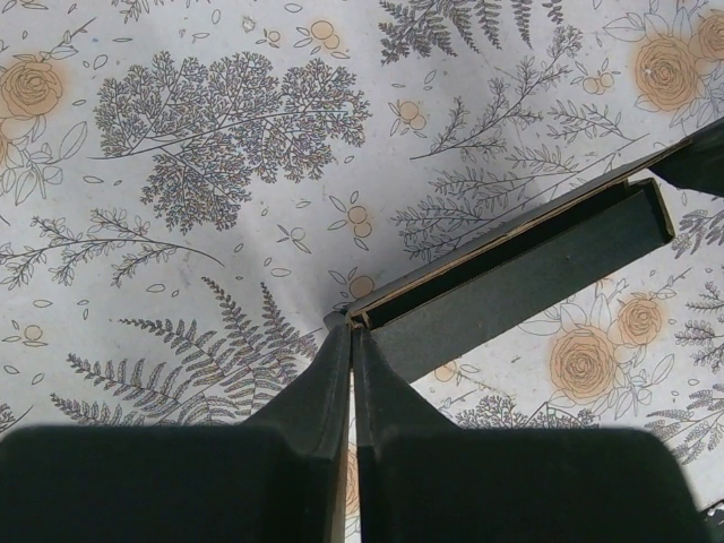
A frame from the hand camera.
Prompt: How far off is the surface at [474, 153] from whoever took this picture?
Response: It's 10.1 in away.

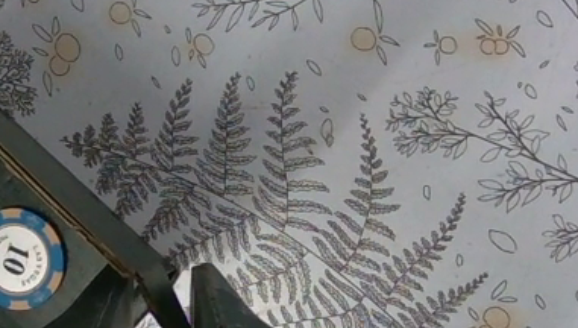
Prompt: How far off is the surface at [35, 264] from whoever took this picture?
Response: It's 9.3 in away.

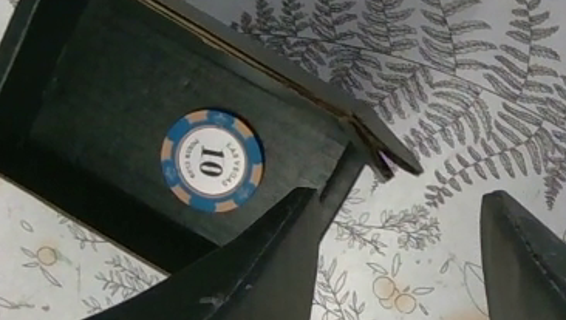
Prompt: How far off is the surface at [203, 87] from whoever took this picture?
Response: It's 10.3 in away.

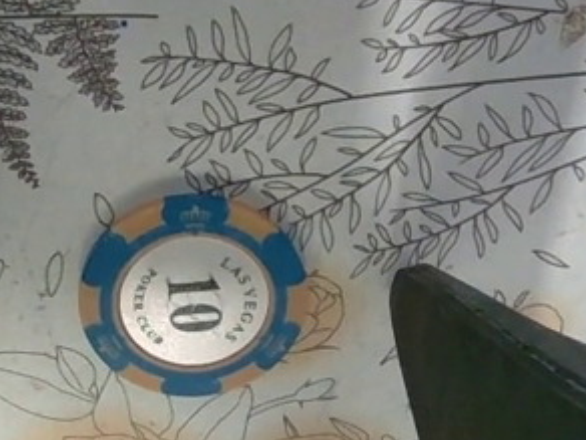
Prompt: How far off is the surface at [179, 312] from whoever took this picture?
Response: It's 5.9 in away.

